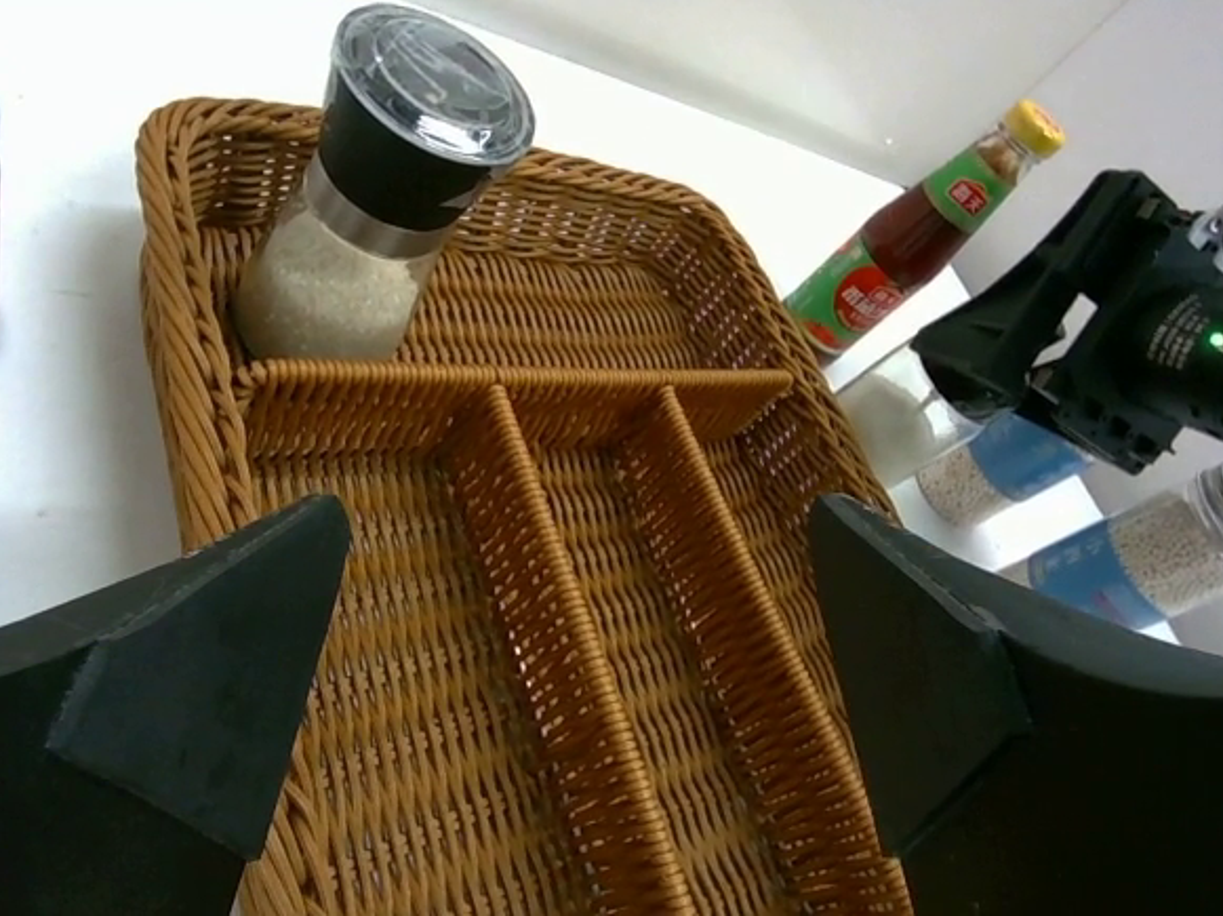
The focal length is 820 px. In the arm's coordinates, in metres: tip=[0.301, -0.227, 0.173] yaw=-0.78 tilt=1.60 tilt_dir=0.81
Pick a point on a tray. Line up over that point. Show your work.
Tray: pixel (575, 710)
Going straight down, the gripper lands at: (321, 757)
Offset right in the picture ~ 0.069 m
Offset up in the picture ~ 0.018 m
Picture right, in the arm's axes = (cos(yaw), sin(yaw)) = (cos(-0.78), sin(-0.78)) = (0.711, -0.703)
Picture up, in the arm's axes = (-sin(yaw), cos(yaw)) = (0.703, 0.711)
Move = offset right * picture right + offset up * picture up = 0.069 * (0.711, -0.703) + 0.018 * (0.703, 0.711) = (0.062, -0.036) m
Goal = tip + move = (0.301, -0.227) + (0.062, -0.036) = (0.363, -0.263) m
Distance to move = sqrt(0.062**2 + (-0.036)**2) = 0.072 m
Lined up before the move (within 0.02 m)? 0.072 >= 0.02, so no
